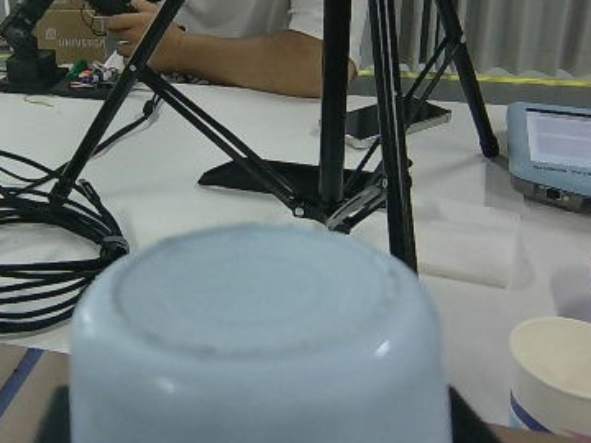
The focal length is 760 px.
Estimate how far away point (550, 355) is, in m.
0.448
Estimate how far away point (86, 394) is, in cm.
10.8
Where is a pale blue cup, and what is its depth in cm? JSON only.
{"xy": [255, 383], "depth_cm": 9.5}
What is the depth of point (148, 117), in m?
1.020
